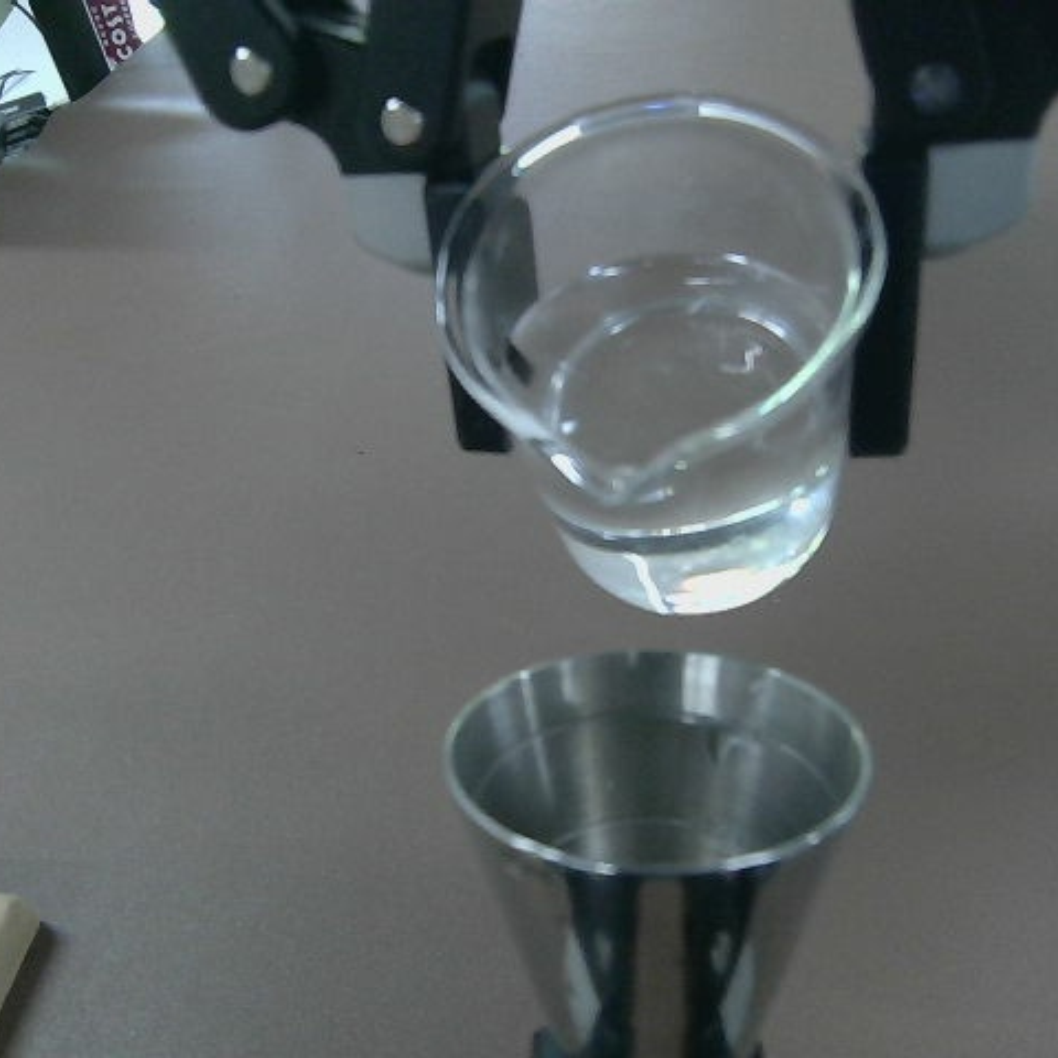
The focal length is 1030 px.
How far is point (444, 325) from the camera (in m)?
0.130
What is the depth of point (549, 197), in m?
0.130
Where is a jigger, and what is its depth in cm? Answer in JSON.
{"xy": [660, 799], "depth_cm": 14.2}
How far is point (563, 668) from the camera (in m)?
0.136
